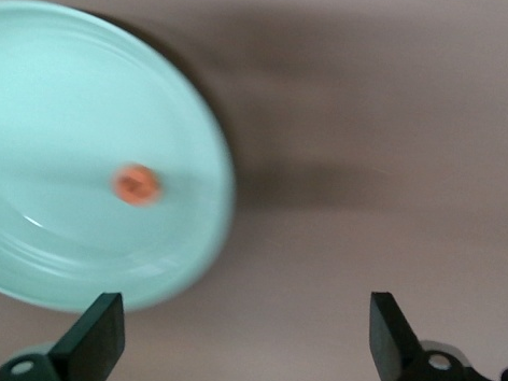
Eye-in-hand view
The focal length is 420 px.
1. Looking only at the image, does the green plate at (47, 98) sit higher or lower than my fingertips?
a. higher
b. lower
a
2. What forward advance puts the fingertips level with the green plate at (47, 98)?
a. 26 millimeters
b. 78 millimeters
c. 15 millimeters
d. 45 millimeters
b
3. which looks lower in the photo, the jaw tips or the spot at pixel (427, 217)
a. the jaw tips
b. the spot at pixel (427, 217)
a
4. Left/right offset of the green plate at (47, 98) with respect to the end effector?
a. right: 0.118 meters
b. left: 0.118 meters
b
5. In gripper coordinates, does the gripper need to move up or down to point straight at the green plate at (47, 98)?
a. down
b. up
b
